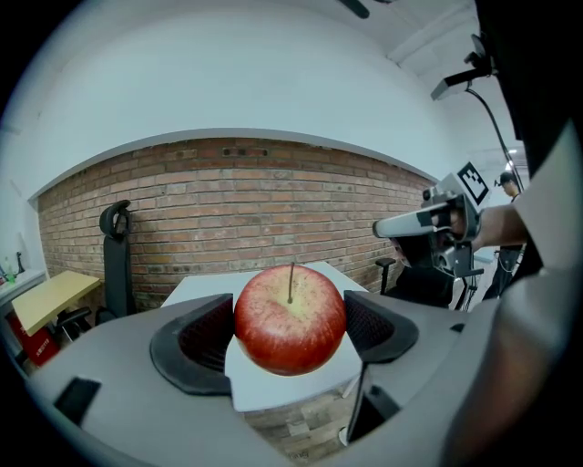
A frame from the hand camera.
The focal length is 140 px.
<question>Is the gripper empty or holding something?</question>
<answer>Holding something</answer>
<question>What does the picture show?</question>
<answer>A gripper holds a red apple above a white table in a room with a brick wall, while another handheld gripper is visible on the right.</answer>
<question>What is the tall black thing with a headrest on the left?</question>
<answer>It is an office chair.</answer>
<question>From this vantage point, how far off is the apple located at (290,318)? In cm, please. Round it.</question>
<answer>6 centimetres</answer>
